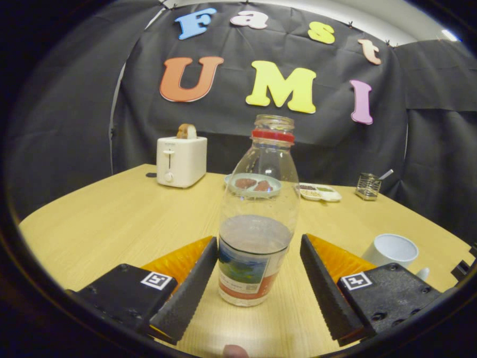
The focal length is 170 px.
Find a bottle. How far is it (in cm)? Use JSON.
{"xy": [260, 202], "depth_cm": 11.3}
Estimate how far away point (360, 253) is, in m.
0.279
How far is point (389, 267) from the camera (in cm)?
6.6
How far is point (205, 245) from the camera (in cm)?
12.7
